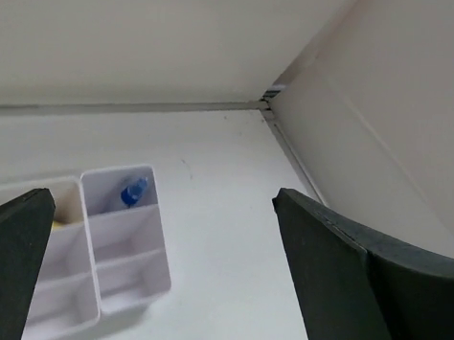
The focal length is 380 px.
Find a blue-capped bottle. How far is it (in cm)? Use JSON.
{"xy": [133, 191], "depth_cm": 48.2}
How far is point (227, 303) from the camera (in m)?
0.560
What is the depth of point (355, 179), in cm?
78.0
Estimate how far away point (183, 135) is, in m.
0.727
